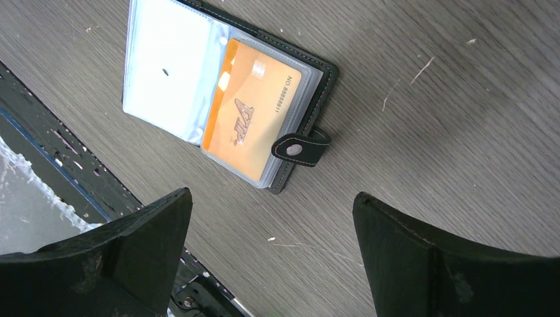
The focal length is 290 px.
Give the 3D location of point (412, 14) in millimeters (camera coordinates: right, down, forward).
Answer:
(71, -77, 148)

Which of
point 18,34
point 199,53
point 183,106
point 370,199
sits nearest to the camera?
point 370,199

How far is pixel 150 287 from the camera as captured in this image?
102 millimetres

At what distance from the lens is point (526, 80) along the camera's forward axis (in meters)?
0.141

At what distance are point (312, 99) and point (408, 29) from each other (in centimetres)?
6.4

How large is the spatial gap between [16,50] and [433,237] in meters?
0.385

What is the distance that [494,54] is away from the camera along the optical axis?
141 mm

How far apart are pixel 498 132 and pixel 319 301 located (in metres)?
0.193

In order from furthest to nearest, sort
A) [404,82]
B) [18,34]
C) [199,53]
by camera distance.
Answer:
1. [18,34]
2. [199,53]
3. [404,82]

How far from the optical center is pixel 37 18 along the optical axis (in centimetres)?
25.3

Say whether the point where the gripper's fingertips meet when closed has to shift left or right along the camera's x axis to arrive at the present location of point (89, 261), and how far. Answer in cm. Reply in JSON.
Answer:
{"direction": "left", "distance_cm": 4.2}

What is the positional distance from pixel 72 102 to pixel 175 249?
23.8 centimetres

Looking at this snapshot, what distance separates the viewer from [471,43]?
143mm

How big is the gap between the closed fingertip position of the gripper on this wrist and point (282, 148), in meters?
0.030

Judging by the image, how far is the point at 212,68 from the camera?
0.635ft

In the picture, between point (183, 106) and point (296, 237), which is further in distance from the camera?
point (296, 237)

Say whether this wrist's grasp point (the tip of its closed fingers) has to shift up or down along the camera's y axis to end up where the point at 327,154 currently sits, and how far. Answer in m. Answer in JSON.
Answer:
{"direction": "up", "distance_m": 0.023}

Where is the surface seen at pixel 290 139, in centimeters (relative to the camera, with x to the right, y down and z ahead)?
(0.8, -1.3, 15.9)

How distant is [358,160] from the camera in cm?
19.0

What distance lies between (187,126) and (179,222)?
0.108m

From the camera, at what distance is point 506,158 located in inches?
6.17

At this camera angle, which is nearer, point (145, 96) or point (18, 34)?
point (145, 96)

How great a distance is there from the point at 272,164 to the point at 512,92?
141 mm

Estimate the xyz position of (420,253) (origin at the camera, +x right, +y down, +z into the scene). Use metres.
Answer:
(0.041, 0.026, 0.080)

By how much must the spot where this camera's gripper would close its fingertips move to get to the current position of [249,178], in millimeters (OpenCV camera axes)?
(-17, -6, 63)

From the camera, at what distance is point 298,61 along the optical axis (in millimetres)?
169

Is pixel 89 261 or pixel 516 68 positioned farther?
pixel 516 68
